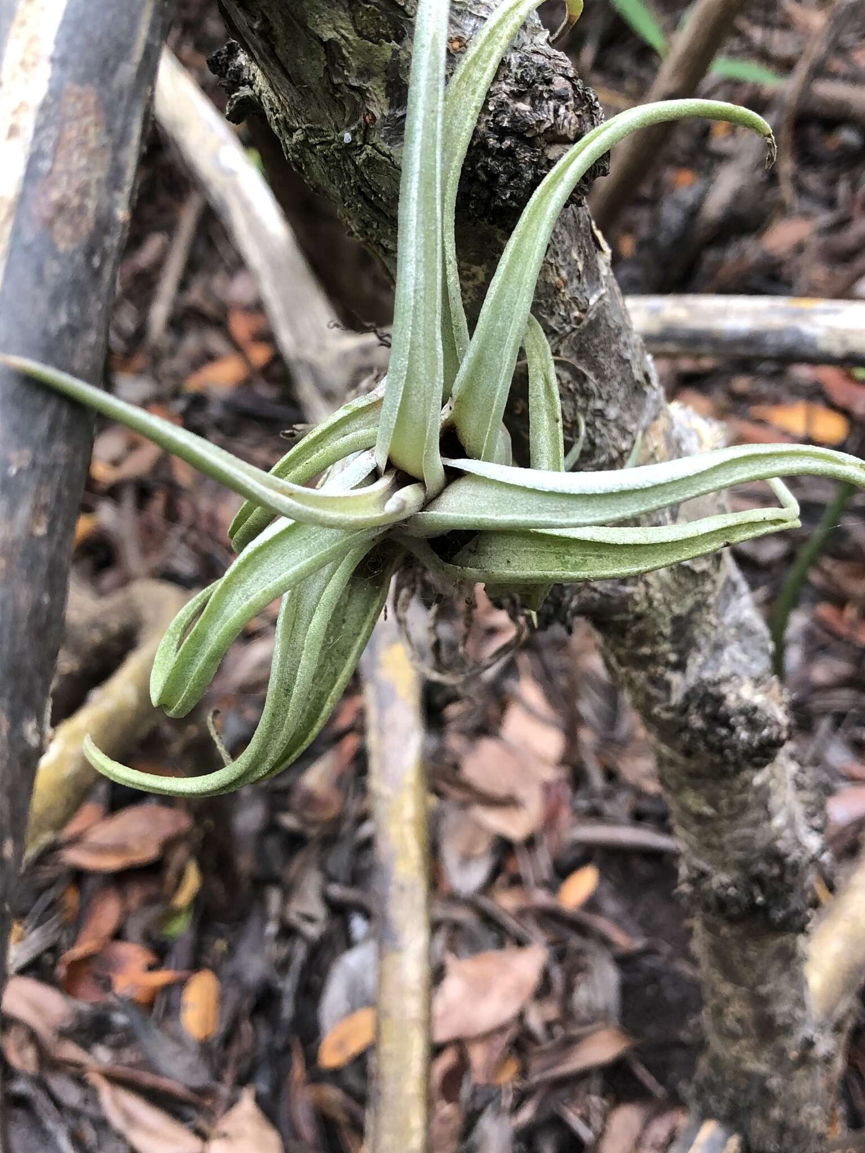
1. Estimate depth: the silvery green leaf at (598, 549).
I'd say 24.6 cm.
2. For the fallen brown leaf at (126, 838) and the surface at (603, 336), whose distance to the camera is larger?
Farther: the fallen brown leaf at (126, 838)
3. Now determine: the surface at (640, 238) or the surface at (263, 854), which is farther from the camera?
Looks like the surface at (640, 238).
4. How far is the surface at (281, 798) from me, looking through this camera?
Approximately 64.4 cm.
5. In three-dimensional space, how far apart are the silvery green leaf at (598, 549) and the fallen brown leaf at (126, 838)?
45.2 cm or so.
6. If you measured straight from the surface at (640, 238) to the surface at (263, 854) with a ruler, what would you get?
Approximately 53.8 cm.
